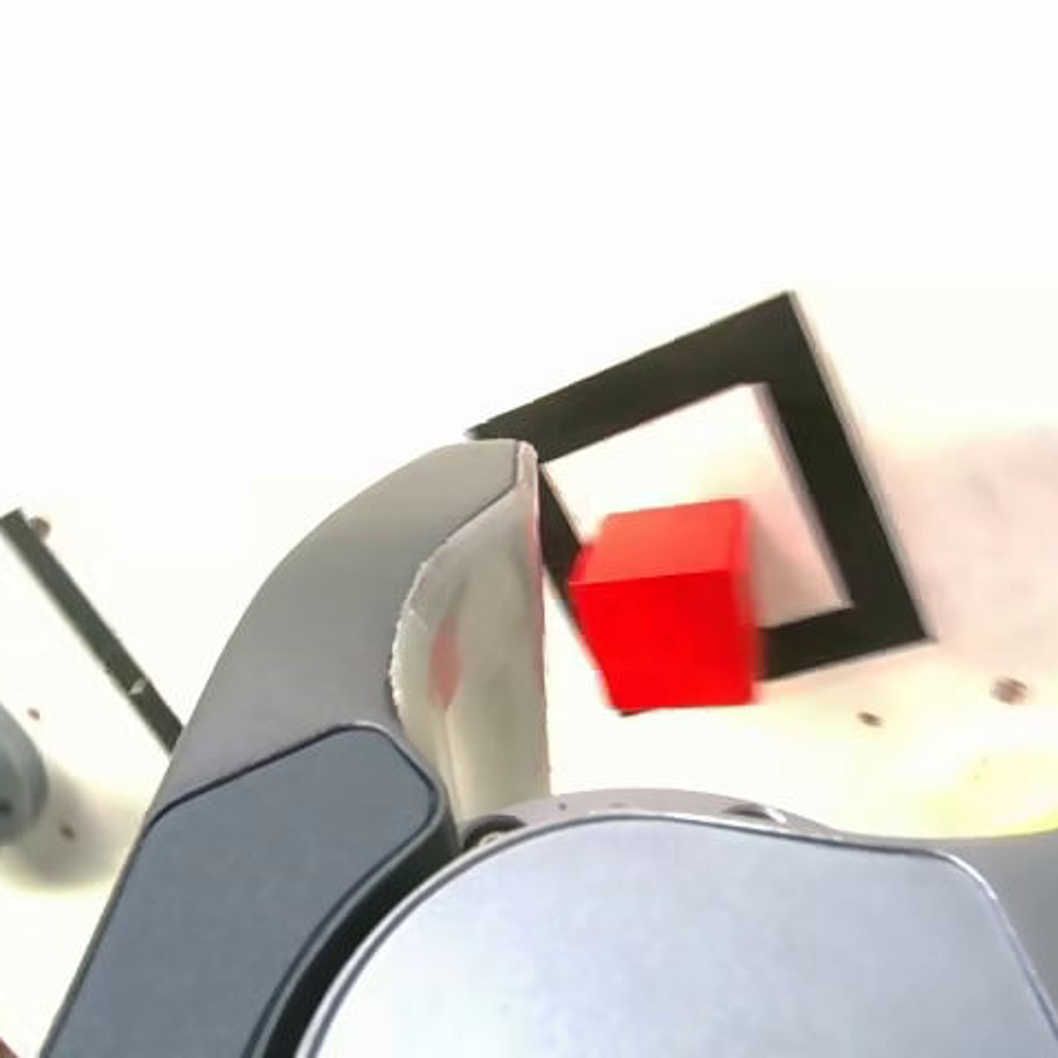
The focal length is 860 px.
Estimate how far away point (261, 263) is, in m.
0.241
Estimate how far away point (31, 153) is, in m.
0.245
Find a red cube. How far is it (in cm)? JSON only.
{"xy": [662, 583], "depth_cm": 20.6}
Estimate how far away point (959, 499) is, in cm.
21.9
